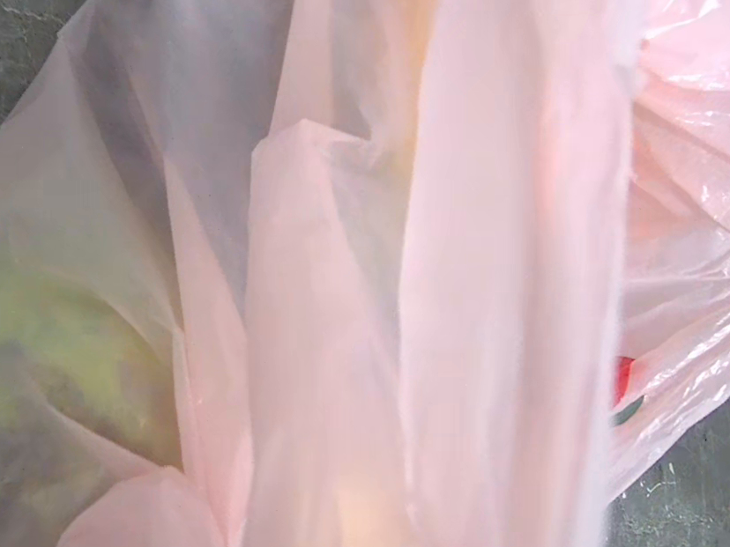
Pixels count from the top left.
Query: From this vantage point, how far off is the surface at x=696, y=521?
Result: 49.3 cm.
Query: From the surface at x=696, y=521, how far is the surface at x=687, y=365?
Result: Around 28.6 cm.
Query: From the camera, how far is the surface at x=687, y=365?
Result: Approximately 26.5 cm.
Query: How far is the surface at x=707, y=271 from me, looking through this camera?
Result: It's roughly 25.3 cm from the lens.
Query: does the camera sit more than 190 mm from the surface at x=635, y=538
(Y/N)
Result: Y.
